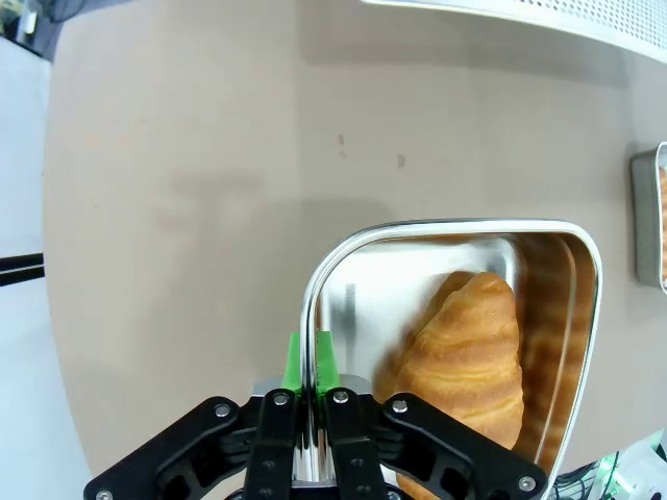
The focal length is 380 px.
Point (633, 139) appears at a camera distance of 36 centimetres.
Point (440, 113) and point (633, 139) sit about 28 centimetres from each other.
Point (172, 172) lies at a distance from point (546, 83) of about 40 centimetres.
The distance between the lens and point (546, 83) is 34 centimetres.
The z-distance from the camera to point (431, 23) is 33 centimetres.
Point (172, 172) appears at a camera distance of 32 centimetres.
